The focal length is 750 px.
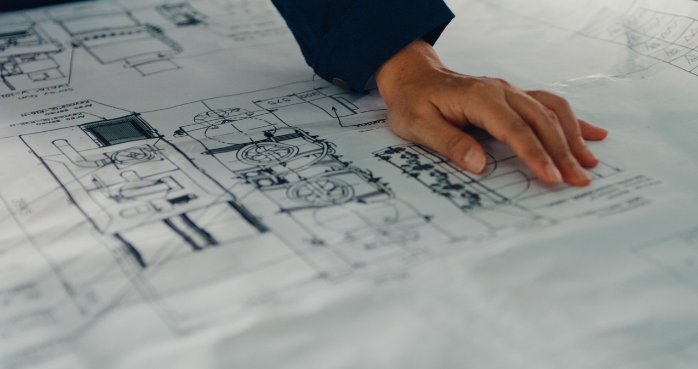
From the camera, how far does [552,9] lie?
31.1 inches

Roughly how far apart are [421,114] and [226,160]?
5.9 inches

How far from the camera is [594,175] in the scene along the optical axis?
50 centimetres

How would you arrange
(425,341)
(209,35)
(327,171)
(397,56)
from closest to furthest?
(425,341), (327,171), (397,56), (209,35)

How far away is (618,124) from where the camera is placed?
567 mm

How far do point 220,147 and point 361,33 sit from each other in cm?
17

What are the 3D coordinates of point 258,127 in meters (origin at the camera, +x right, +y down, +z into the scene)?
(-0.07, -0.05, 0.59)

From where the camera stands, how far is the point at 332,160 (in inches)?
21.1

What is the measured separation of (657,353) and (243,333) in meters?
0.19

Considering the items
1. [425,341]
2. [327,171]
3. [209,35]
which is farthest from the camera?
[209,35]

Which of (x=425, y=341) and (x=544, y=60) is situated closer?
(x=425, y=341)

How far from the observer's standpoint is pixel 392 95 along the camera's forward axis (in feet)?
1.99

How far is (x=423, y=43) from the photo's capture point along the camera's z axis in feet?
2.11

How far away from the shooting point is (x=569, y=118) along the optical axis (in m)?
0.54

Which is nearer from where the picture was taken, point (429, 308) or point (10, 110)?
point (429, 308)

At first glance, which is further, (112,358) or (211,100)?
(211,100)

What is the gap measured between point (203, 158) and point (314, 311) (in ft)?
0.67

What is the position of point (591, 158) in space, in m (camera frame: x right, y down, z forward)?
(0.17, -0.02, 0.51)

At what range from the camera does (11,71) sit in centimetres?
71

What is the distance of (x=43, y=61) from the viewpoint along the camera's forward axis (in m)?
0.73

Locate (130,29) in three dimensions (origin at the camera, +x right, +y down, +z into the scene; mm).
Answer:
(-238, -169, 815)

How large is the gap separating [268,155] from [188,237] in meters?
0.12

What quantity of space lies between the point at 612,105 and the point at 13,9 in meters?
0.68
